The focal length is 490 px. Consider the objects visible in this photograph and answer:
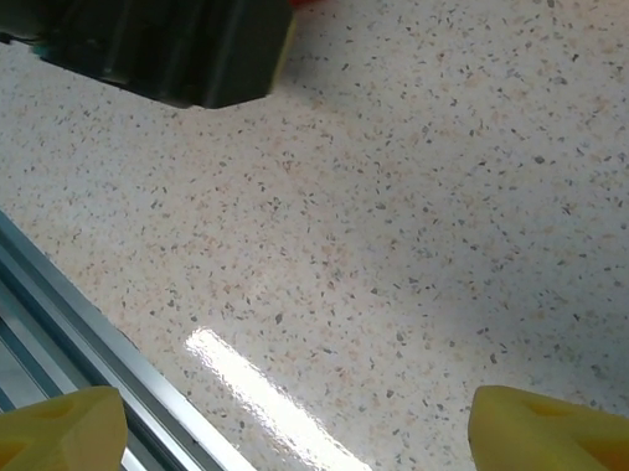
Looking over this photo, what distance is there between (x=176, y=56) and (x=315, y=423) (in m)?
0.166

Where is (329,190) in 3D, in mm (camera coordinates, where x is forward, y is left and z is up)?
(241, -7, 22)

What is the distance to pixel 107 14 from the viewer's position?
6.06 inches

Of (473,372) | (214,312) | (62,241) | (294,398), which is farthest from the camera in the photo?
(62,241)

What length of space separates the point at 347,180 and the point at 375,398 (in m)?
0.102

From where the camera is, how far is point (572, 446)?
0.224 ft

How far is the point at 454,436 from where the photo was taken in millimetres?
204

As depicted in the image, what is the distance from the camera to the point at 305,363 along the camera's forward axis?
229 mm

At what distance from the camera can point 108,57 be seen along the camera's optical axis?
0.153 metres

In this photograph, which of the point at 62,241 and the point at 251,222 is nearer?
the point at 251,222

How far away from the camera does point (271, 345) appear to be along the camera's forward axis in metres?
0.236

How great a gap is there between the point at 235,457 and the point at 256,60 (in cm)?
18.2

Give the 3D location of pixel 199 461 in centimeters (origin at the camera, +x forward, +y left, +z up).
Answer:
(23.7, 5.7, -11.2)

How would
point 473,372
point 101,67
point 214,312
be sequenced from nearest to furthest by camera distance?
point 101,67 → point 473,372 → point 214,312

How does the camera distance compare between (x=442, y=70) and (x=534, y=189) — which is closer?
(x=534, y=189)

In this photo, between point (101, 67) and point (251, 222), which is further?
point (251, 222)

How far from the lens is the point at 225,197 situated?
0.848 feet

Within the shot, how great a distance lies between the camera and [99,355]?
0.880 ft

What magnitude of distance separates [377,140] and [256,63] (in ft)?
0.243

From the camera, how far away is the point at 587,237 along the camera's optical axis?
7.96 inches

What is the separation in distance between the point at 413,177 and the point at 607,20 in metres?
0.105

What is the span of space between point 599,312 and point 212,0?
18.9 cm

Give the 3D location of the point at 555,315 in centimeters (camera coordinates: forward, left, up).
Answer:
(20.1, -9.7, -3.2)
